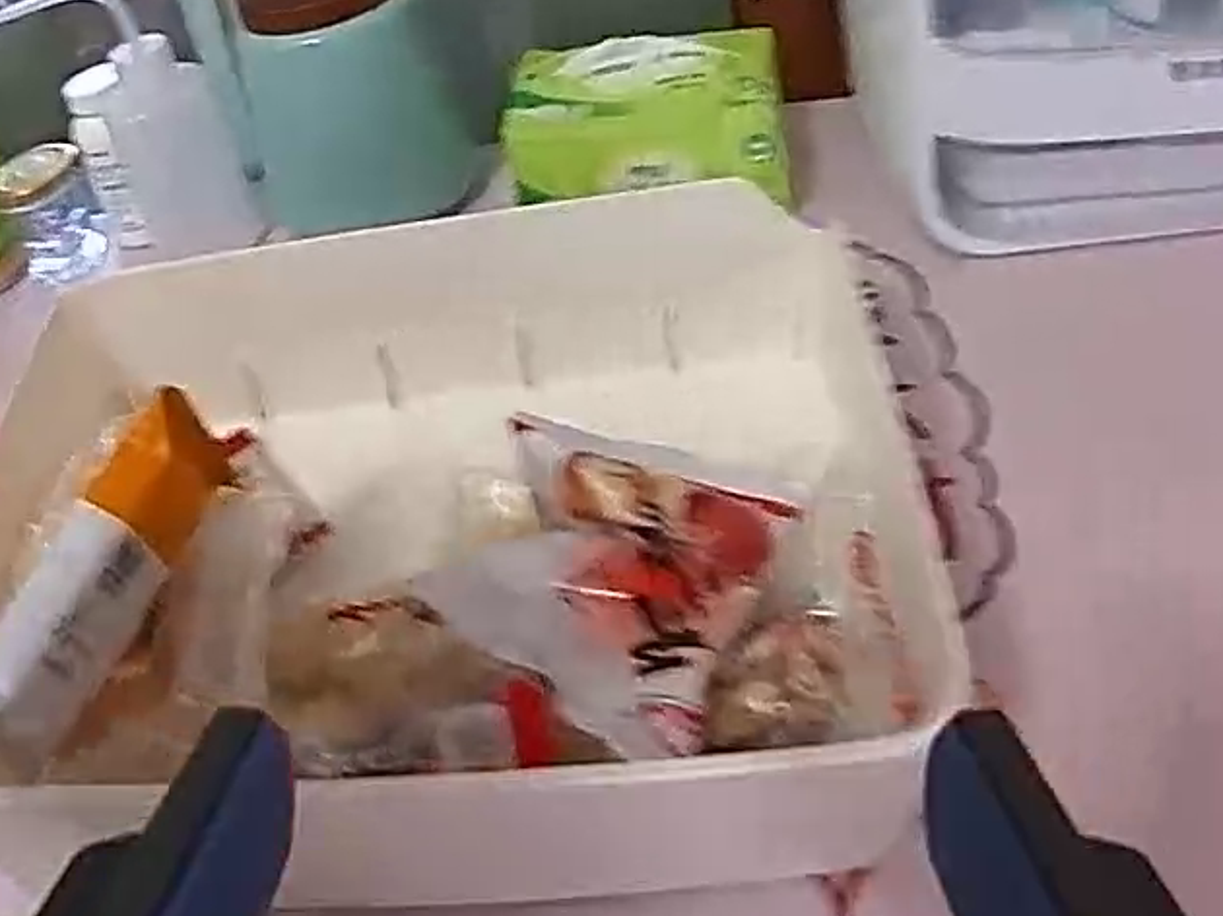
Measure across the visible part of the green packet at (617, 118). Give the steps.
Actual size ≈ 12.8 cm
Edge pixels: (503, 118), (781, 118)
Apparent size = 781 - 503 = 278 px
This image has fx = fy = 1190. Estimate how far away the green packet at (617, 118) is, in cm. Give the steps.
Depth = focal length * actual size / apparent size = 1190 * 12.8 / 278 = 54.8 cm
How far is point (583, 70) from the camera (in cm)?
54.8
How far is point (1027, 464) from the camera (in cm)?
42.2
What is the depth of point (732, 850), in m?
0.30
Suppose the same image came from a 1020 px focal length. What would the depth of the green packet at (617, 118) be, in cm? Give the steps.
Depth = focal length * actual size / apparent size = 1020 * 12.8 / 278 = 47.0 cm
